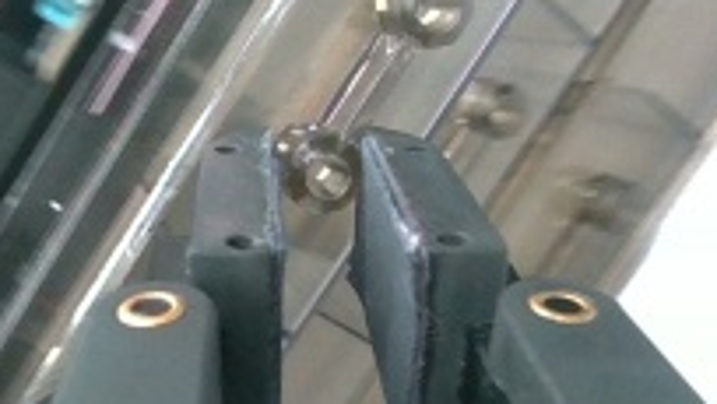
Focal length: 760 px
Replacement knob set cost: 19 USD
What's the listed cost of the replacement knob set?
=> The replacement knob set costs 19 USD.
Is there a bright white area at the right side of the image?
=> Yes, there is.
What's the distance from my viewpoint to the spot at pixel column 374, row 72, in cm? Digits only.
=> 13.6
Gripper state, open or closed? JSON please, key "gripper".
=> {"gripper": "open"}
Please compute the straight-line distance between the spot at pixel column 374, row 72 and pixel column 479, row 138. In cm, please. Digits only.
=> 2.5
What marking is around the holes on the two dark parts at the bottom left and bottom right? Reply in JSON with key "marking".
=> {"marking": "copper-coloured rings"}
pixel column 75, row 47 vs pixel column 578, row 156, which is further away
=> pixel column 75, row 47
